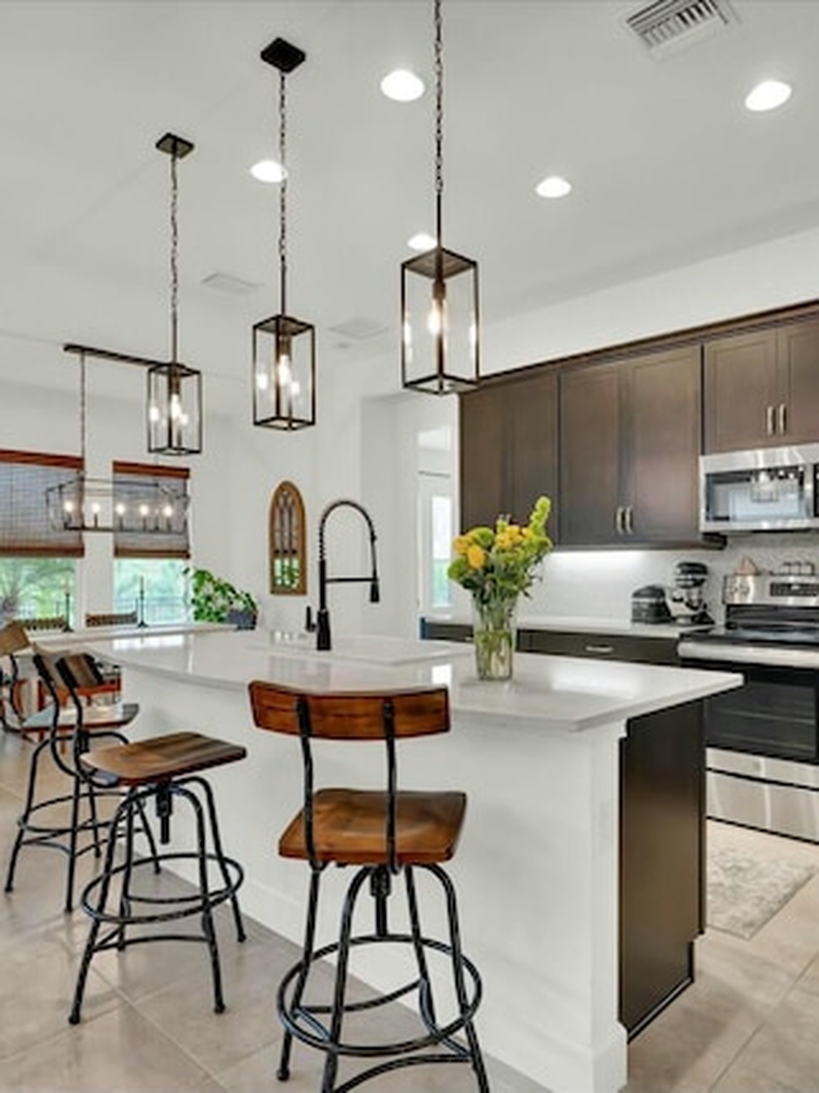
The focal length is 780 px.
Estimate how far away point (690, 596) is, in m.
4.59
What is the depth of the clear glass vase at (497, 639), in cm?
234.4
